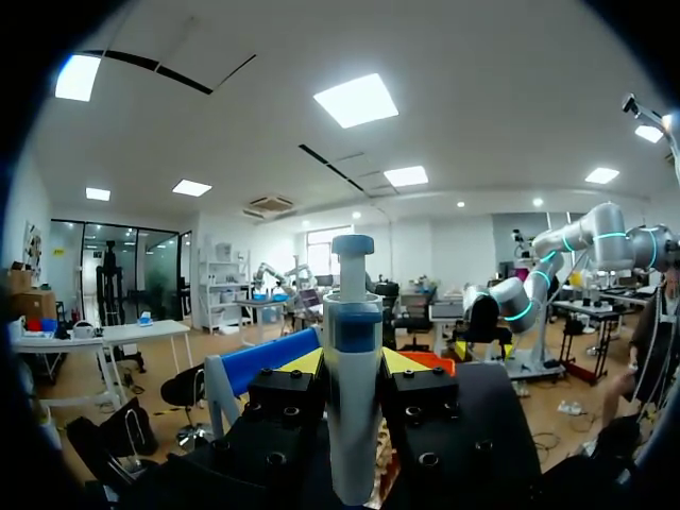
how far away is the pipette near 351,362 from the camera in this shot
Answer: Approximately 0.08 metres
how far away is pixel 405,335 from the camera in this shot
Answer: Approximately 3.77 metres
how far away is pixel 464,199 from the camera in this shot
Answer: Approximately 3.89 metres
